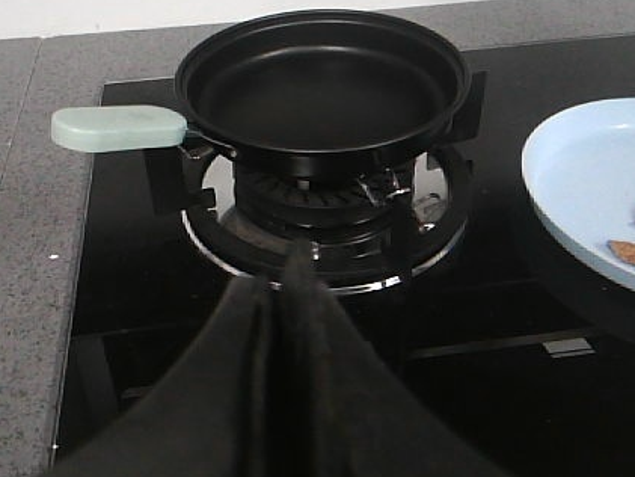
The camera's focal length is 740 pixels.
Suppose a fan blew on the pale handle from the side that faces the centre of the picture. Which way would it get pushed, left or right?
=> left
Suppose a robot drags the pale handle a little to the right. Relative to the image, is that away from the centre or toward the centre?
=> toward the centre
